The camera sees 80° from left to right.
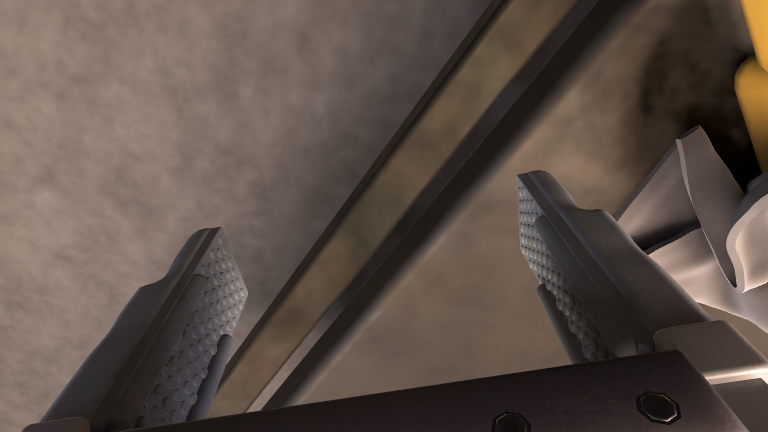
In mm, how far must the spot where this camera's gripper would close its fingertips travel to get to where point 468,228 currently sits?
191

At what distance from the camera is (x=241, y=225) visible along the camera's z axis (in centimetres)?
124.4

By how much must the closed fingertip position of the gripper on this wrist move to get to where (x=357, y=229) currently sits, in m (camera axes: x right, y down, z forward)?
(-0.015, 0.002, 0.167)

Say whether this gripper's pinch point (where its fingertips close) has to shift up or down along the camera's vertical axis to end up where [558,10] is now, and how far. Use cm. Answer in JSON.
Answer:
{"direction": "up", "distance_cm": 12.1}

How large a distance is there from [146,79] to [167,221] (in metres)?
0.372

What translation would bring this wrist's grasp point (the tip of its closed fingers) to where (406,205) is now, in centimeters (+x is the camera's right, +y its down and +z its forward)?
(1.8, -1.4, 15.9)

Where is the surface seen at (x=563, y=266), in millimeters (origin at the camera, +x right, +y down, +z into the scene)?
(40, 11, 102)

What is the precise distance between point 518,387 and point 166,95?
1.182 meters

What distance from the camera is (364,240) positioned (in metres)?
0.324

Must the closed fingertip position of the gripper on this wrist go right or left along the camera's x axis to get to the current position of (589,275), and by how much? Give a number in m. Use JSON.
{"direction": "right", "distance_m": 0.046}

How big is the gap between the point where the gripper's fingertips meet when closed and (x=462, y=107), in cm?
15.6

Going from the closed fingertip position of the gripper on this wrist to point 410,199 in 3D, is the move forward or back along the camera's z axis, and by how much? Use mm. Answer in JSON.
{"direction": "forward", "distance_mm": 157}

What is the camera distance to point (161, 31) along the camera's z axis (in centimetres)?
101.1

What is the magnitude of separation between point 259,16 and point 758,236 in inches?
38.70

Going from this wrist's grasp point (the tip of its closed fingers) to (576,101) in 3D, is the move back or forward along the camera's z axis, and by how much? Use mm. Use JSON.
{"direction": "forward", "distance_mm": 138}

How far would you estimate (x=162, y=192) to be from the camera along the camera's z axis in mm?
1193

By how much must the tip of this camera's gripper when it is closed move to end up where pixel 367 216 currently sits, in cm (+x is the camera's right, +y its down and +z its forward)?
(-0.8, -0.7, 16.2)

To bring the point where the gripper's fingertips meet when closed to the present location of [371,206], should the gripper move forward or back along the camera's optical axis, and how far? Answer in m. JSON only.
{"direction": "forward", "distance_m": 0.158}

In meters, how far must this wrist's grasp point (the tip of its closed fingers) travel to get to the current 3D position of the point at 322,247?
0.181

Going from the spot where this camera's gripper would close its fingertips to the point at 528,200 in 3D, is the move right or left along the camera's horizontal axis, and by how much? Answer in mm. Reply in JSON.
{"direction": "right", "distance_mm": 45}
